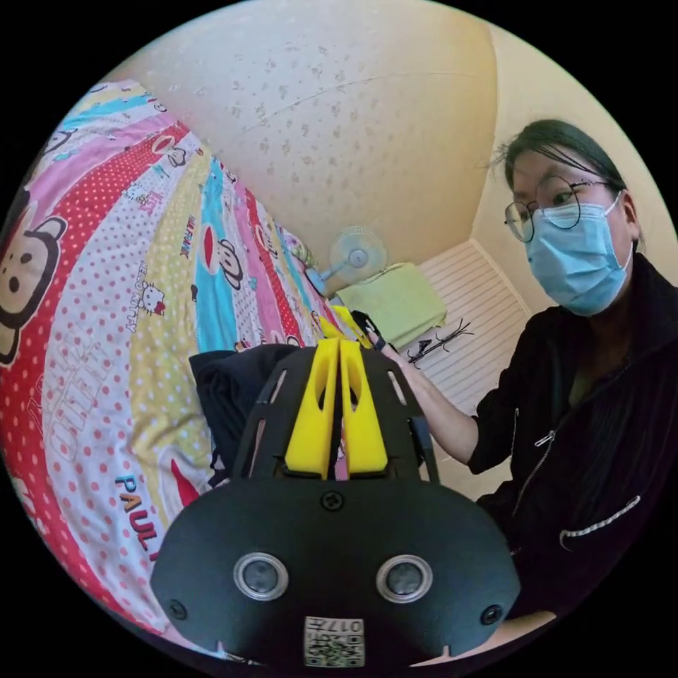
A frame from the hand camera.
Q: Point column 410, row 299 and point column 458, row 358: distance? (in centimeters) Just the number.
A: 93.6
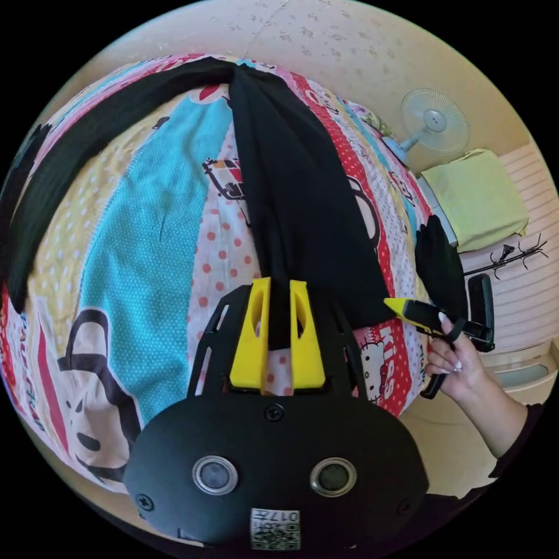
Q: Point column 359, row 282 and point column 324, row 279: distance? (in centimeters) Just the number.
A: 6.0
